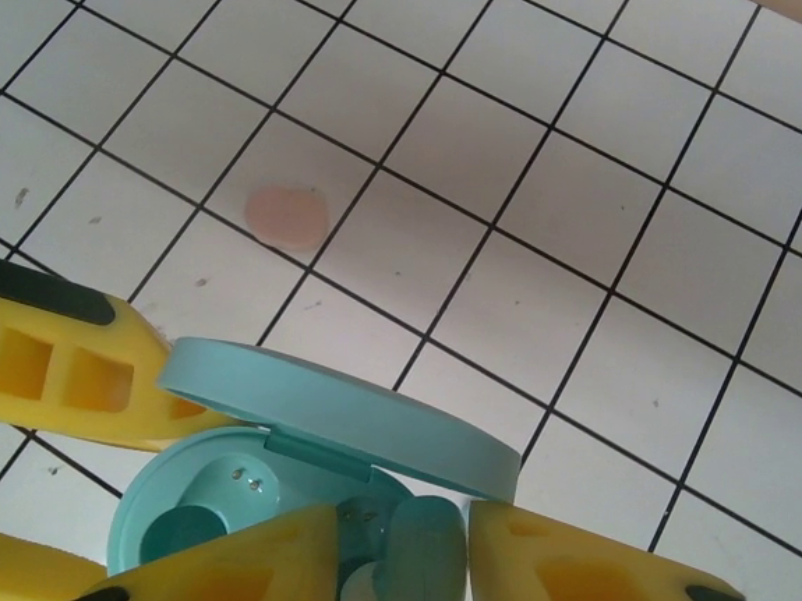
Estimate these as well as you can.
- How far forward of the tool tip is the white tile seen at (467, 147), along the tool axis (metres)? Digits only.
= 0.382
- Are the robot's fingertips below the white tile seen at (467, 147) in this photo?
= yes
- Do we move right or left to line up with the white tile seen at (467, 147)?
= right
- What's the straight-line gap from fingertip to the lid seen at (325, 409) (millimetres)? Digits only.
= 29
